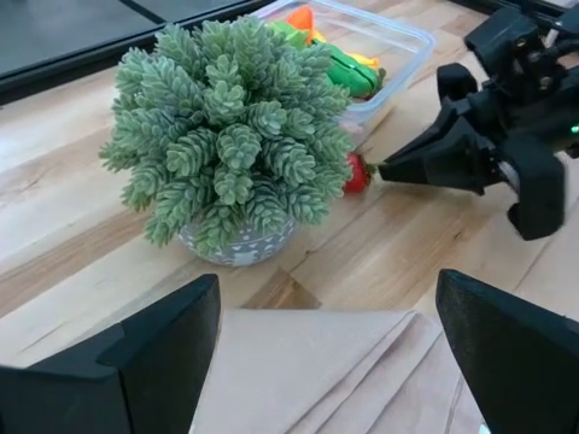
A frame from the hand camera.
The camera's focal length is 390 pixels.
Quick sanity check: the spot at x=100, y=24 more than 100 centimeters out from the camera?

yes

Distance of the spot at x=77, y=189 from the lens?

around 31.4 centimeters

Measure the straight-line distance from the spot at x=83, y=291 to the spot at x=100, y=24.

around 254.6 centimeters

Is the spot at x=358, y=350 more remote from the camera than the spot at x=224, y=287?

no

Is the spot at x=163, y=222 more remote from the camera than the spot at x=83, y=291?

no

